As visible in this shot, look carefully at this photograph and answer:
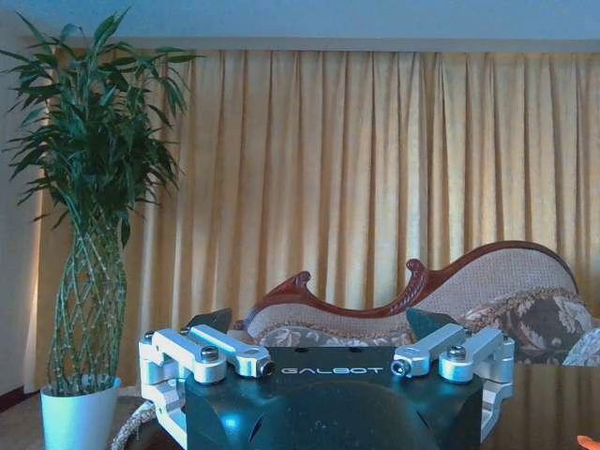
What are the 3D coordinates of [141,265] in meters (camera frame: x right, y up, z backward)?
(-1.061, -0.240, -2.432)

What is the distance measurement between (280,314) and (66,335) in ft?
3.258

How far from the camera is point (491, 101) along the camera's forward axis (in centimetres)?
246.3

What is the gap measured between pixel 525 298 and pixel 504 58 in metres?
1.755

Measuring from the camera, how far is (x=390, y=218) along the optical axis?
2387 millimetres

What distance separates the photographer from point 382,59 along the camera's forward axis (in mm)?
2481

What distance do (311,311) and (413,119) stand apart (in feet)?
4.773

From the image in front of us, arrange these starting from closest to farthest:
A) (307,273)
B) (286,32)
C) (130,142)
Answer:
(130,142) < (307,273) < (286,32)

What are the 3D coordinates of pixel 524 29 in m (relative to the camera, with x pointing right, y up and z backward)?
(1.274, 1.144, -2.095)

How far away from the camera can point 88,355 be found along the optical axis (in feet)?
5.850

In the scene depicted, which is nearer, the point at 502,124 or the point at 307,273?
the point at 307,273

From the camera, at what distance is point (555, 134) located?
7.958 ft

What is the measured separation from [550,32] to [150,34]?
2370 mm

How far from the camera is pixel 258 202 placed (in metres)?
2.447

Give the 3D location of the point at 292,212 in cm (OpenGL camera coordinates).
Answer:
(-6.3, 11.3, -243.5)

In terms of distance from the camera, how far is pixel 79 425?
5.354 feet

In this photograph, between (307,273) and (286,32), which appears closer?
(307,273)

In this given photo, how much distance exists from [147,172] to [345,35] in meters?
1.413

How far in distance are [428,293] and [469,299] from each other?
0.188 m

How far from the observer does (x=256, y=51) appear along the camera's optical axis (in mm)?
2505

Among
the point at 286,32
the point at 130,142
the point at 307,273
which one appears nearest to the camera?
the point at 130,142

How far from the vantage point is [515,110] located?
2.452m

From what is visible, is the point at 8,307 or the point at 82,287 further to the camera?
the point at 8,307
